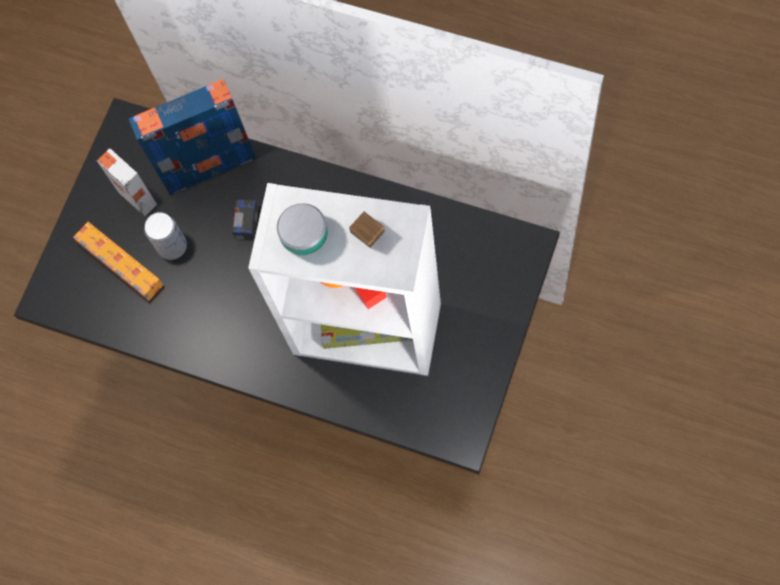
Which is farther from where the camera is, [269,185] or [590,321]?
[590,321]

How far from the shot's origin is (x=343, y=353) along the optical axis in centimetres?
269.3

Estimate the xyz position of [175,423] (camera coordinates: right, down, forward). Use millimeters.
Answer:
(-608, 372, 3664)

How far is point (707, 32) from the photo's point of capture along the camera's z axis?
12.922ft

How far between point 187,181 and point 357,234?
0.765 meters

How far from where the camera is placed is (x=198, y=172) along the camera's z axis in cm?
281.1

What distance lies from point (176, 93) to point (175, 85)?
4.7cm

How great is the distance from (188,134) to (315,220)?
0.579 meters

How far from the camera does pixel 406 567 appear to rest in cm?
348.9

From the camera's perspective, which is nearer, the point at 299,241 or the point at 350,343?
the point at 299,241

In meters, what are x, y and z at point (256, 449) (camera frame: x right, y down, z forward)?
(-0.374, 0.442, 3.622)

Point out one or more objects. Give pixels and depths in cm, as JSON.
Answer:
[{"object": "can", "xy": [165, 235], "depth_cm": 269.3}]

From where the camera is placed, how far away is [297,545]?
3529 mm

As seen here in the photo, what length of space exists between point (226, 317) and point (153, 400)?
40.29 inches

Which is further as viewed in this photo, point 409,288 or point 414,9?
point 414,9

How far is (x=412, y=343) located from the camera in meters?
2.689

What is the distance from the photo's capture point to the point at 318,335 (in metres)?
2.709

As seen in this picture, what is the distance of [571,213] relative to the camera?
9.990 ft
